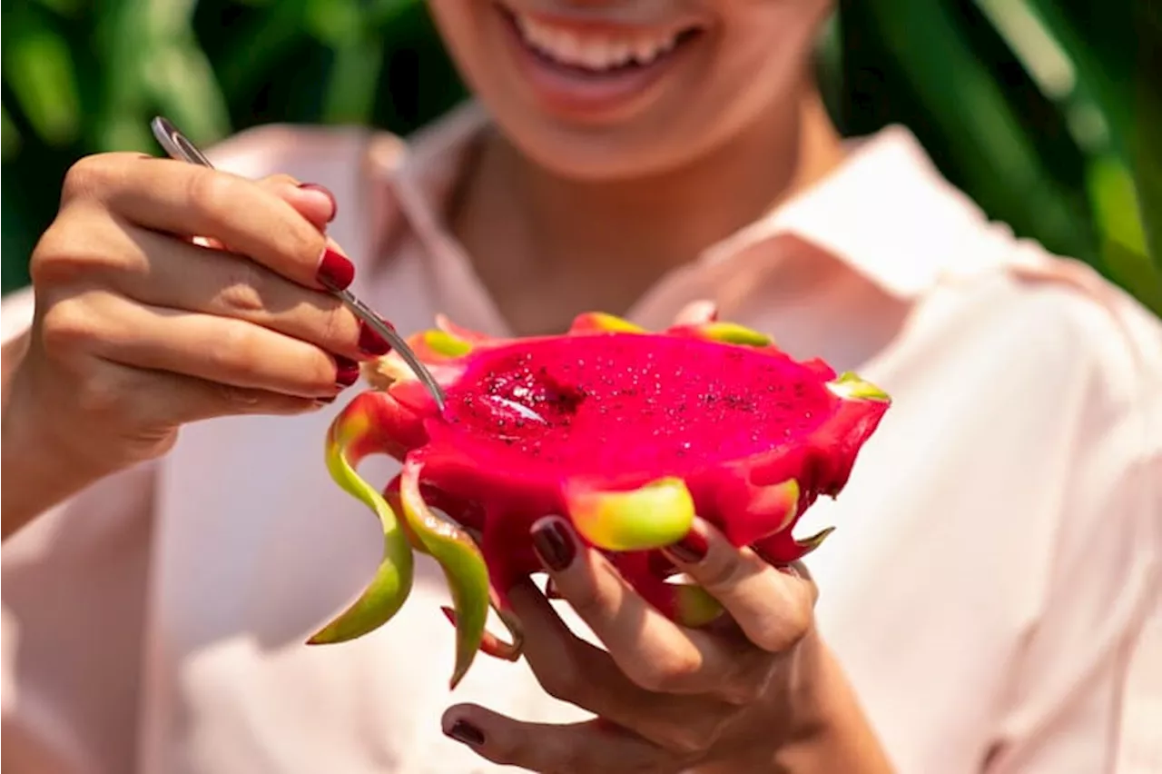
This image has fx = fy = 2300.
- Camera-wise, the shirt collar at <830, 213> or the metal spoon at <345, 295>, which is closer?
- The metal spoon is closest.
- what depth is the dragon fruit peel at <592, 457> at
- It's about 57.7 centimeters away.
